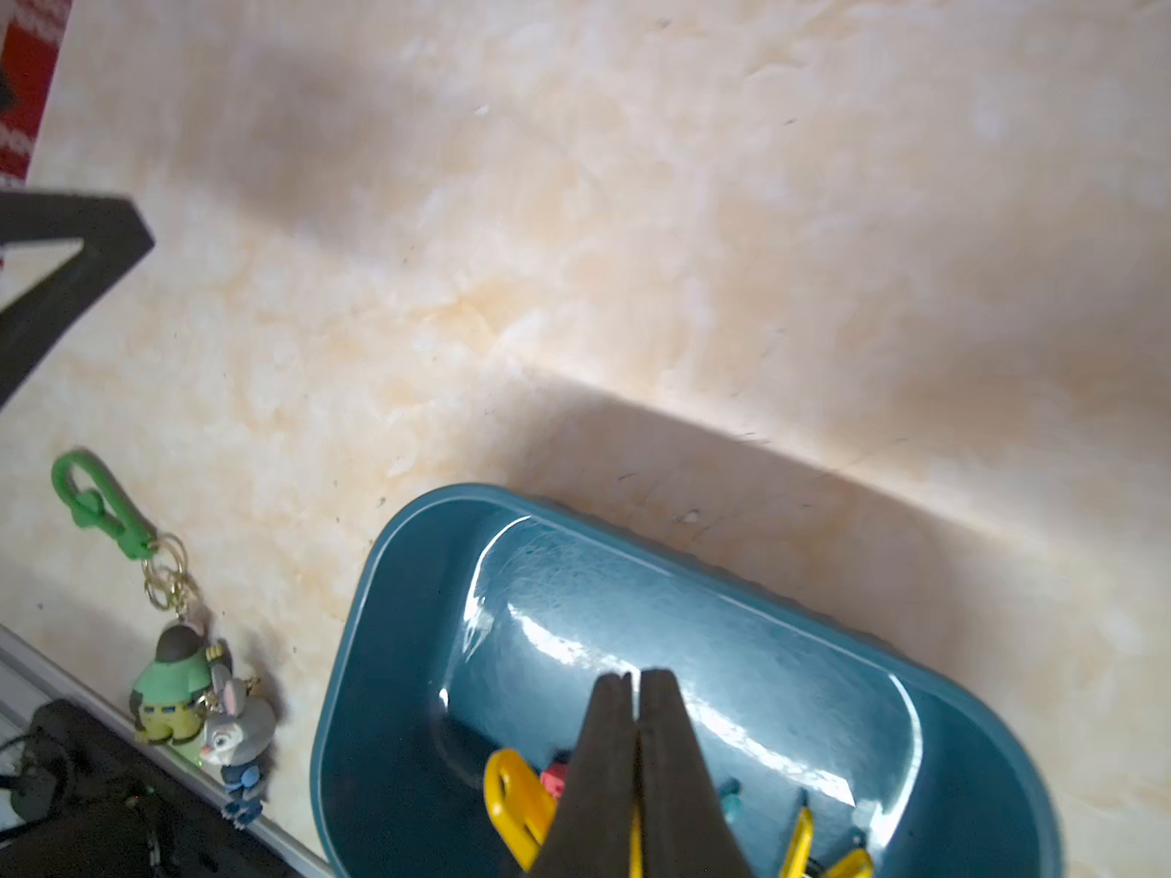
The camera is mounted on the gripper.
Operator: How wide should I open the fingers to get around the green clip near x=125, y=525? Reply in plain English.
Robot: My estimate is 35mm.
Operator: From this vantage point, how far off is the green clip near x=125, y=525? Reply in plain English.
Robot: 302mm or so.
